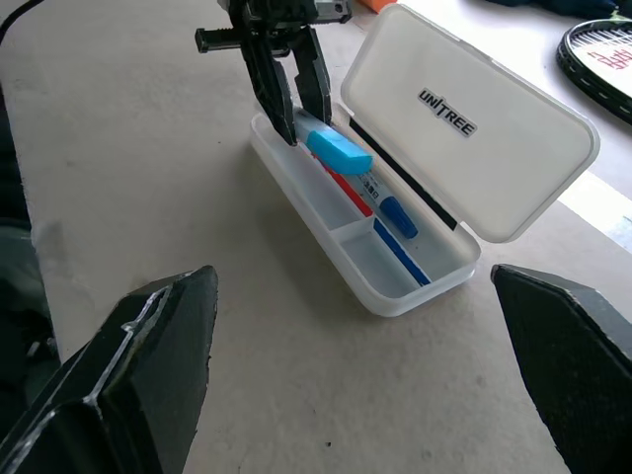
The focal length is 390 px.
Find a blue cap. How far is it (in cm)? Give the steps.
Position in the image: (391, 207)
Opposite edges: (384, 198), (412, 237)
Span in pixels = √((412 − 384)² + (237 − 198)²) = 48 px
Physical span ≈ 3.4 cm
Distance from the camera = focal length × physical span / span in pixels = 390 × 3.4 / 48 = 27.6 cm
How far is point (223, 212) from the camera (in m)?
0.27
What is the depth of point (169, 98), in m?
0.35
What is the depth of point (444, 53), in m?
0.27
